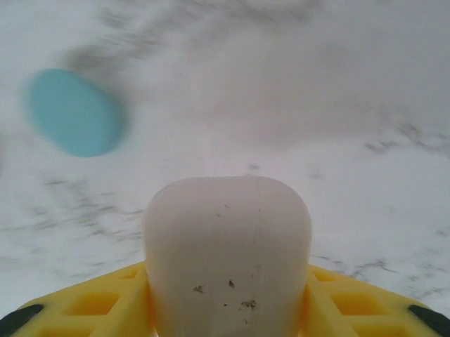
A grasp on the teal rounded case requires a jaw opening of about 4.2 centimeters.
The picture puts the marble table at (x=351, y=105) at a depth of 15.4 centimeters.
